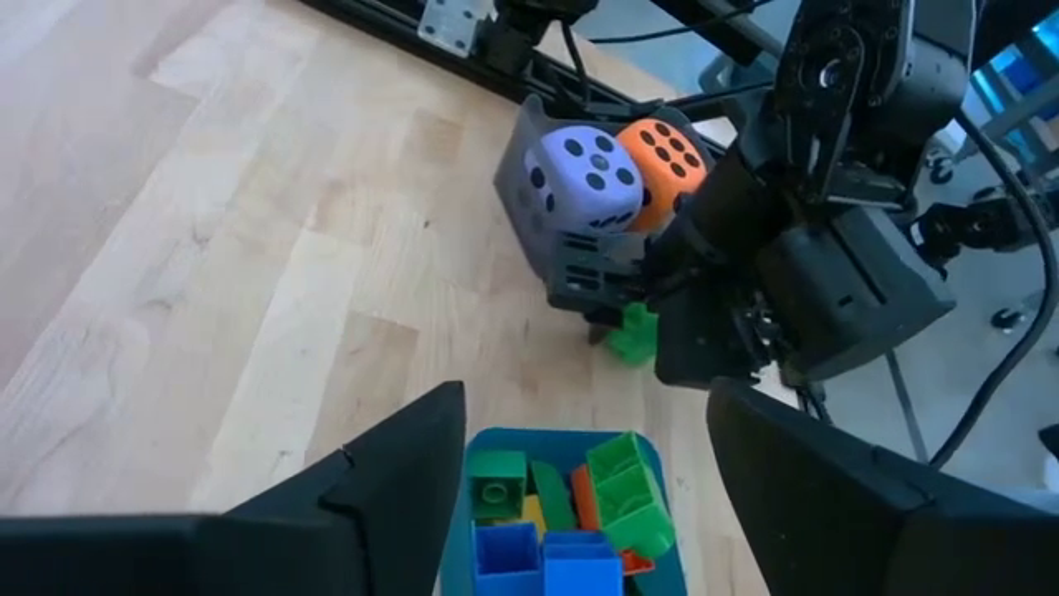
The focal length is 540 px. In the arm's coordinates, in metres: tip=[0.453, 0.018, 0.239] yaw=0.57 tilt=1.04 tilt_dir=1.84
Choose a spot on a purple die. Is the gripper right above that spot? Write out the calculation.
Purple die: pixel (579, 171)
Going straight down, the gripper lands at: (353, 573)
Error right in the image ≈ 0.097 m
Error up in the image ≈ 0.266 m
Image right, in the arm's axes = (cos(yaw), sin(yaw)) = (cos(0.57), sin(0.57)) = (0.842, 0.540)
Image up, in the arm's axes = (-sin(yaw), cos(yaw)) = (-0.540, 0.842)
Move = error right × image right + error up × image up = 0.097 × (0.842, 0.540) + 0.266 × (-0.540, 0.842) = (-0.062, 0.276) m
Target = tip + move = (0.453, 0.018) + (-0.062, 0.276) = (0.391, 0.294) m
Length of the move = √((-0.062)² + 0.276²) = 0.283 m
Lined up (within 0.02 m)? 0.283 ≥ 0.02, so no
